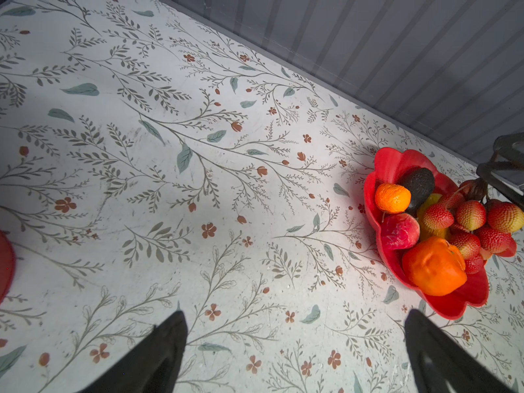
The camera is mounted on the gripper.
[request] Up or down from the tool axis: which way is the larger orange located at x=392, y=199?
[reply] down
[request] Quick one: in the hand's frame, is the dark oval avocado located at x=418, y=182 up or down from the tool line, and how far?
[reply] down 6.0 cm
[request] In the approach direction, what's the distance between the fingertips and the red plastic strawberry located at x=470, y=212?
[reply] 20.0 cm
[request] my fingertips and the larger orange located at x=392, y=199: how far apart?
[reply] 27.8 cm
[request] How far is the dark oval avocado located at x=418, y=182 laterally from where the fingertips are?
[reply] right 21.2 cm
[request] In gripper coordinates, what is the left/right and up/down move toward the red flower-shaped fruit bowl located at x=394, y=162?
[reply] right 17.8 cm, then down 3.7 cm
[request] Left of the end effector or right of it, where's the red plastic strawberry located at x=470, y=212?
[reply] right
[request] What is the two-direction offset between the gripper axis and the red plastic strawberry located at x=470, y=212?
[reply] right 24.6 cm, then down 6.7 cm
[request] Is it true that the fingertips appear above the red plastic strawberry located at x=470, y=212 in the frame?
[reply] no
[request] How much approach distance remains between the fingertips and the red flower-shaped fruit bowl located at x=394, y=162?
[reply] 30.8 cm
